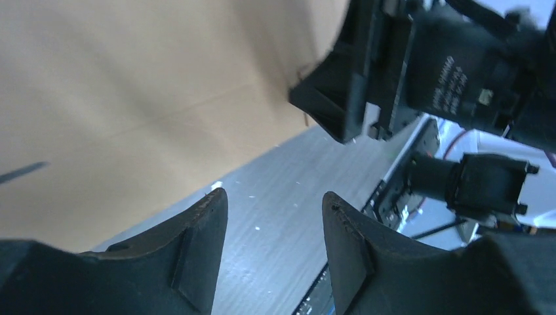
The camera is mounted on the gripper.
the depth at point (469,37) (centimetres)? 15.0 centimetres.
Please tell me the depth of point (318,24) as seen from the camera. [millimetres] 262 millimetres.
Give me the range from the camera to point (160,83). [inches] 7.1 inches.
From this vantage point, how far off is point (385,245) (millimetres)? 71 millimetres.
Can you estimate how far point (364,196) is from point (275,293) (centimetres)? 17.3 centimetres.
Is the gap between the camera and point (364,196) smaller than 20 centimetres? No.
